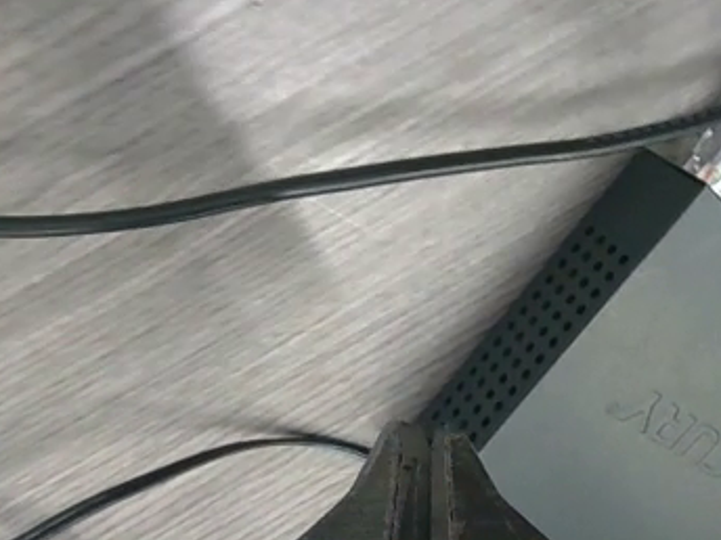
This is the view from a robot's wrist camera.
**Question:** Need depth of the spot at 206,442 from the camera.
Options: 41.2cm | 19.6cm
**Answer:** 19.6cm

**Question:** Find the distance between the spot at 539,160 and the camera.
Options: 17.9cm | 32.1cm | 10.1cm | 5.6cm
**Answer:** 17.9cm

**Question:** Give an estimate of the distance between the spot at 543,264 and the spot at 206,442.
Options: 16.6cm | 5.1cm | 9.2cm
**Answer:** 9.2cm

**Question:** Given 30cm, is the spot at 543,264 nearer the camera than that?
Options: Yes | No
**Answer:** Yes

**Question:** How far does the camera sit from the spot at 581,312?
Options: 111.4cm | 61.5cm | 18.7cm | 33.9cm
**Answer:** 18.7cm

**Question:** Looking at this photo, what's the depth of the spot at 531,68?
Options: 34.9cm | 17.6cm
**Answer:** 17.6cm

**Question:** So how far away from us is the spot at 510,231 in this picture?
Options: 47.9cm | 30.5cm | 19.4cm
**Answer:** 19.4cm

